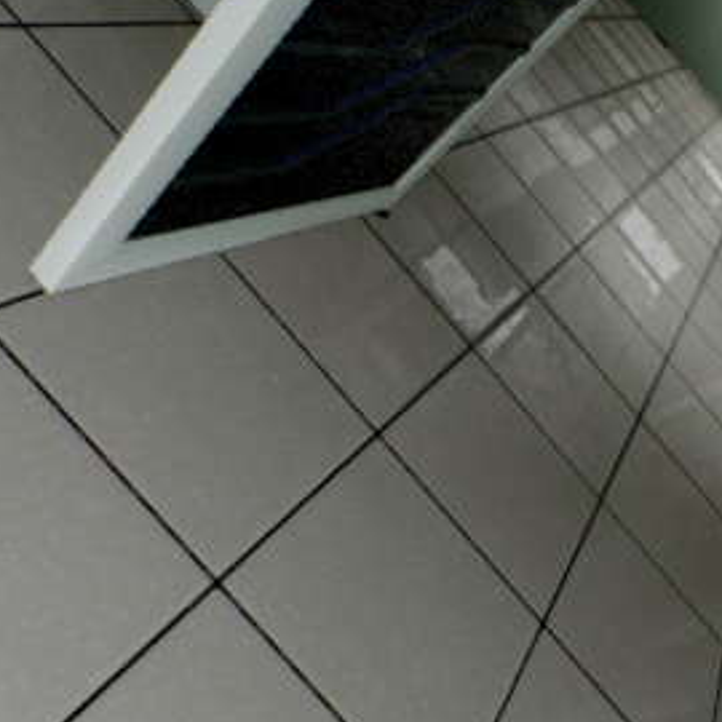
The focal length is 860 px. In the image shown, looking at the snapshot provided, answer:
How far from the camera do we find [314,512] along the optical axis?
1470 mm

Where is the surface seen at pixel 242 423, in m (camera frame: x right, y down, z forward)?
(-0.19, 0.11, 1.49)

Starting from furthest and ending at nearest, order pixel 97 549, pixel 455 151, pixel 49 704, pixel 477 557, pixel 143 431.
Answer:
pixel 455 151 → pixel 477 557 → pixel 143 431 → pixel 97 549 → pixel 49 704

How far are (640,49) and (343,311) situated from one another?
487 centimetres

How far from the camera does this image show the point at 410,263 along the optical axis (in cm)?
213

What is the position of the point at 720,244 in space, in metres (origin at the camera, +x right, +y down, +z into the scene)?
(1.90, -0.61, 4.25)

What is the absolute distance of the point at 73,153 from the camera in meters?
1.62

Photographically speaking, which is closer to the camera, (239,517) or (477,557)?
(239,517)

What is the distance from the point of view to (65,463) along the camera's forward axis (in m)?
1.25

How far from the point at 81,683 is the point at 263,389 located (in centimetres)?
60

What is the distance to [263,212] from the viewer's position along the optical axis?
5.60 feet

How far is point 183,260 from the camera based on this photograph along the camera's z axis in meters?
1.63

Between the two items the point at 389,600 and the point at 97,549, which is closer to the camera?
the point at 97,549

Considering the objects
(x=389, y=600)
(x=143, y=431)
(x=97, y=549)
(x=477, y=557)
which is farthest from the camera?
(x=477, y=557)

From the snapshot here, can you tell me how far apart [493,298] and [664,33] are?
512 centimetres

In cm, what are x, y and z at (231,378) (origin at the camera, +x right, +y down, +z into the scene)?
(-21, 3, 153)

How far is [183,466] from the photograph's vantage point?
136 cm

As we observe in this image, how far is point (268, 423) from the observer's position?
5.00ft

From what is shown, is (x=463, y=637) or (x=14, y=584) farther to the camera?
(x=463, y=637)

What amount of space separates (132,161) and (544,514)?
1141mm

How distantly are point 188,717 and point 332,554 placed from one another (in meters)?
0.37

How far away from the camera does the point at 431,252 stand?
7.31ft

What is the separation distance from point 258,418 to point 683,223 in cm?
313
